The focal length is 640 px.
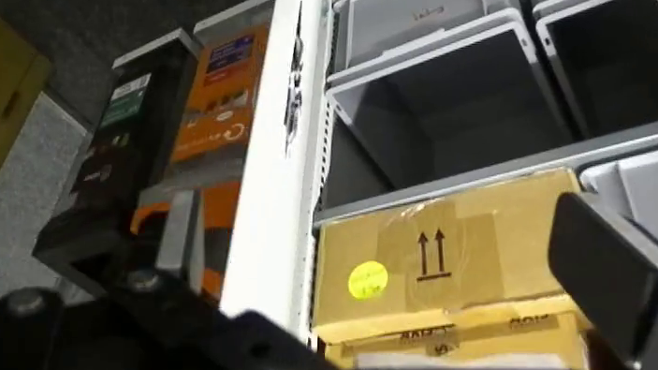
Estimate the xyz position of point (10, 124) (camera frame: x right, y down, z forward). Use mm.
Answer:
(-905, -171, 1723)

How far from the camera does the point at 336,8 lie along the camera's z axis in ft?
5.163

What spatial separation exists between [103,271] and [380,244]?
74.2 cm

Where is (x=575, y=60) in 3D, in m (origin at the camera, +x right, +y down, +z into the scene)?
(0.475, -0.246, 1.306)

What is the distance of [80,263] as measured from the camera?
4.747 ft

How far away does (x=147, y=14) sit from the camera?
176.3 cm

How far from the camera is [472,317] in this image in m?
0.936

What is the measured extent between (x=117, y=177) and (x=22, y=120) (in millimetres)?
545

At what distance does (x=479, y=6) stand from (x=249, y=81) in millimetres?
508

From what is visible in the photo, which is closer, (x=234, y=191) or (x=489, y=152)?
(x=234, y=191)

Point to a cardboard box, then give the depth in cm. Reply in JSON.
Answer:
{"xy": [501, 248], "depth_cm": 95.5}

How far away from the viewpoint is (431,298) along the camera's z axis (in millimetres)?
962

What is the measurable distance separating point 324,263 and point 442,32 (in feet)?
1.729

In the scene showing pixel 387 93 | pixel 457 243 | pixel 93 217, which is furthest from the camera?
pixel 387 93

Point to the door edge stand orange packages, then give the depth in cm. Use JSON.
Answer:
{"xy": [220, 98], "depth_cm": 144.3}

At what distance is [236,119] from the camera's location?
135.7 cm

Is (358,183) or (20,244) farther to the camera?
(20,244)

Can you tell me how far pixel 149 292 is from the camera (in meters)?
0.110

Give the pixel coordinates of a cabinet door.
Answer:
(281,155)

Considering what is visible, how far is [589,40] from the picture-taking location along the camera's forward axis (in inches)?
49.59
